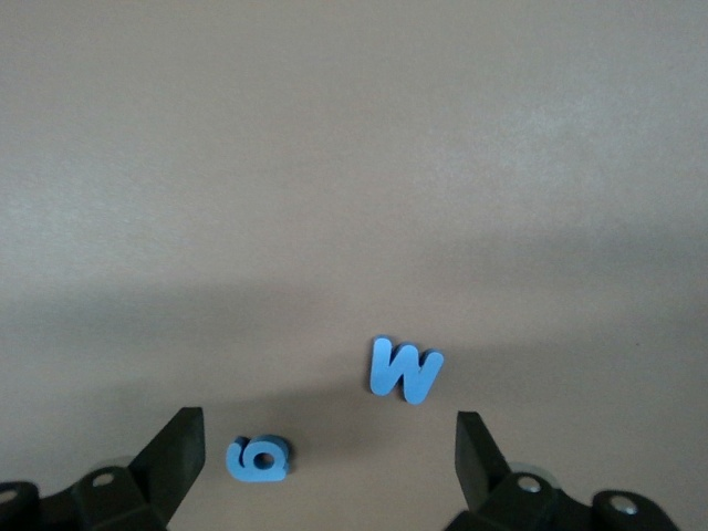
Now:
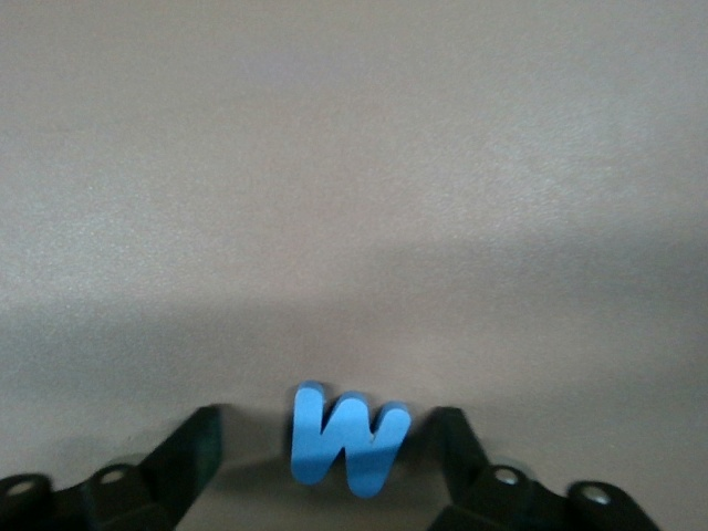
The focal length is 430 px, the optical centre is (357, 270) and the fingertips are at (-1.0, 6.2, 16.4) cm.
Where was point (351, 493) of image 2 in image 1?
[406, 402]
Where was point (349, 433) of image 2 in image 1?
[406, 366]
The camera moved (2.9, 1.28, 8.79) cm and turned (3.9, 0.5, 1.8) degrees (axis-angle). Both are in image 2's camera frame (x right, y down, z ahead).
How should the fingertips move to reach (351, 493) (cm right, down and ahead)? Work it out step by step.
In image 1: (406, 402)
Lens distortion: small
Corrected for the turn = (406, 402) rotated by (-3.9, -0.5, -1.8) degrees = (408, 433)
Disparity in y = 433 - 493 = -60 px
Pixels from centre = 433 - 270 = 163 px
Depth = (focal length · move down - pixels from centre · move ahead) / disparity = (430 · 1.28 - 163 · 8.79) / (-60) = (550.4 - 1432.77) / (-60) = -882.37 / (-60) = 14.7 cm
Right of the camera = (x - centre x) · depth / focal length = (351 - 357) · 14.7 / 430 = -0.2 cm
Down from the camera = (y - centre y) · depth / focal length = (493 - 270) · 14.7 / 430 = 7.6 cm
Offset = (right, down, depth) - fingertips = (-0.2, 7.6, 14.7) - (-1.0, 6.2, 16.4) = (0.8, 1.4, -1.7) cm
Between the fingers? maybe
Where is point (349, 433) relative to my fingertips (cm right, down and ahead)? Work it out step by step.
In image 1: (406, 366)
Lens distortion: small
Corrected for the turn = (406, 366) rotated by (-3.9, -0.5, -1.8) degrees = (407, 396)
Disparity in x = 407 - 349 = 58 px
Pixels from centre = 407 - 357 = 50 px
Depth = (focal length · move right - pixels from centre · move ahead) / disparity = (430 · 2.9 - 50 · 8.79) / 58 = (1247 - 439.5) / 58 = 807.5 / 58 = 13.9 cm
Right of the camera = (x - centre x) · depth / focal length = (349 - 357) · 13.9 / 430 = -0.3 cm
Down from the camera = (y - centre y) · depth / focal length = (433 - 270) · 13.9 / 430 = 5.3 cm
Offset = (right, down, depth) - fingertips = (-0.3, 5.3, 13.9) - (-1.0, 6.2, 16.4) = (0.7, -0.9, -2.5) cm
Between the fingers? maybe
